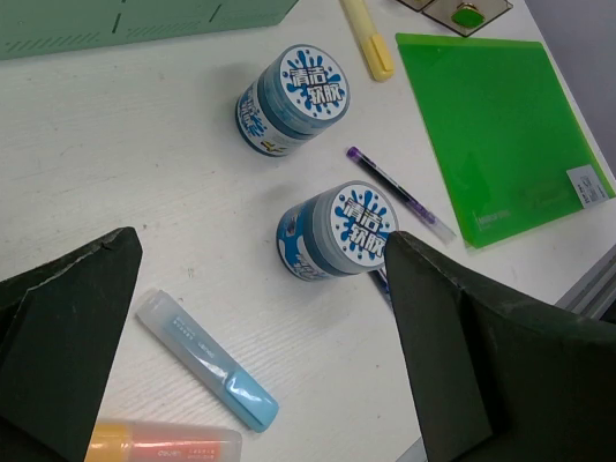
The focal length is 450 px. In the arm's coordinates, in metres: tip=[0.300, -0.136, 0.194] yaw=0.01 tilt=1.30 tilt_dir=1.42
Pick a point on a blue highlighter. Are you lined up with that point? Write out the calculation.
Blue highlighter: pixel (165, 318)
Where the gripper would land if lowered vertically: (136, 302)
Offset right in the image: about 0.019 m
Offset up in the image: about -0.009 m
Image right, in the arm's axes = (cos(yaw), sin(yaw)) = (cos(0.01), sin(0.01)) = (1.000, 0.010)
Image up, in the arm's axes = (-sin(yaw), cos(yaw)) = (-0.010, 1.000)
Move = offset right * image right + offset up * image up = 0.019 * (1.000, 0.010) + (-0.009) * (-0.010, 1.000) = (0.019, -0.009) m
Target = tip + move = (0.300, -0.136) + (0.019, -0.009) = (0.319, -0.145) m
Length of the move = sqrt(0.019^2 + (-0.009)^2) = 0.021 m
Lined up (within 0.02 m)? 0.021 >= 0.02, so no
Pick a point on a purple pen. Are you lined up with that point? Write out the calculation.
Purple pen: pixel (429, 220)
Where the gripper would land if lowered vertically: (136, 302)
Offset right in the image: about 0.270 m
Offset up in the image: about 0.096 m
Image right, in the arm's axes = (cos(yaw), sin(yaw)) = (cos(0.01), sin(0.01)) = (1.000, 0.010)
Image up, in the arm's axes = (-sin(yaw), cos(yaw)) = (-0.010, 1.000)
Move = offset right * image right + offset up * image up = 0.270 * (1.000, 0.010) + 0.096 * (-0.010, 1.000) = (0.269, 0.099) m
Target = tip + move = (0.300, -0.136) + (0.269, 0.099) = (0.569, -0.037) m
Length of the move = sqrt(0.269^2 + 0.099^2) = 0.287 m
Lined up (within 0.02 m)? 0.287 >= 0.02, so no
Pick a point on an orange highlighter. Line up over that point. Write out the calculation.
Orange highlighter: pixel (117, 441)
Where the gripper would land if lowered vertically: (136, 302)
Offset right in the image: about -0.005 m
Offset up in the image: about -0.080 m
Image right, in the arm's axes = (cos(yaw), sin(yaw)) = (cos(0.01), sin(0.01)) = (1.000, 0.010)
Image up, in the arm's axes = (-sin(yaw), cos(yaw)) = (-0.010, 1.000)
Move = offset right * image right + offset up * image up = -0.005 * (1.000, 0.010) + (-0.080) * (-0.010, 1.000) = (-0.004, -0.080) m
Target = tip + move = (0.300, -0.136) + (-0.004, -0.080) = (0.296, -0.216) m
Length of the move = sqrt((-0.004)^2 + (-0.080)^2) = 0.080 m
Already lined up (within 0.02 m)? 0.080 >= 0.02, so no
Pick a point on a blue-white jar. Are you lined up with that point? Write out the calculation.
Blue-white jar: pixel (299, 97)
Where the gripper would land if lowered vertically: (136, 302)
Offset right in the image: about 0.080 m
Offset up in the image: about 0.137 m
Image right, in the arm's axes = (cos(yaw), sin(yaw)) = (cos(0.01), sin(0.01)) = (1.000, 0.010)
Image up, in the arm's axes = (-sin(yaw), cos(yaw)) = (-0.010, 1.000)
Move = offset right * image right + offset up * image up = 0.080 * (1.000, 0.010) + 0.137 * (-0.010, 1.000) = (0.079, 0.138) m
Target = tip + move = (0.300, -0.136) + (0.079, 0.138) = (0.379, 0.002) m
Length of the move = sqrt(0.079^2 + 0.138^2) = 0.159 m
Lined up (within 0.02 m)? 0.159 >= 0.02, so no
